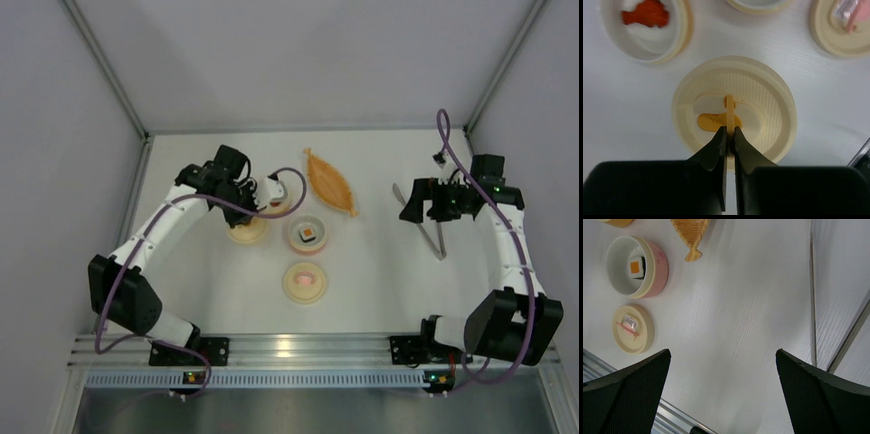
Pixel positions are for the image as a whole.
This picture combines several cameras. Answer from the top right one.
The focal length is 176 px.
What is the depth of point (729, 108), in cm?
14.3
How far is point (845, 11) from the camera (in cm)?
22.1
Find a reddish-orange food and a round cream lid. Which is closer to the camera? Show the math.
Reddish-orange food: pixel (646, 13), depth ≈ 23.5 cm
Round cream lid: pixel (762, 112), depth ≈ 15.2 cm
Compare the depths: 15.2 < 23.5
Closer to the camera: round cream lid
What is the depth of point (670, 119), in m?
0.335
